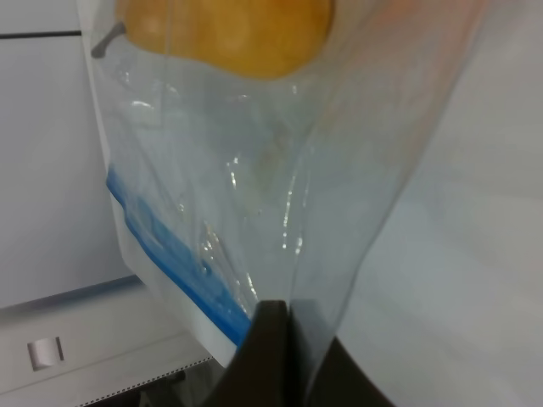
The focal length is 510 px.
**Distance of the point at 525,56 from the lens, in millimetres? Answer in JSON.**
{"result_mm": 142}

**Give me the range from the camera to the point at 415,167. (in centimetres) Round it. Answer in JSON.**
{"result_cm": 19}

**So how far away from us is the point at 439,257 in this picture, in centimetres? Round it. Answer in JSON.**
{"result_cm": 19}

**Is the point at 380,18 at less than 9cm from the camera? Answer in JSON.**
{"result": false}

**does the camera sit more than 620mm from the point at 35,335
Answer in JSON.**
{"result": true}

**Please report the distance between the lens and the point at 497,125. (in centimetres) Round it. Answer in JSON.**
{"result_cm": 15}

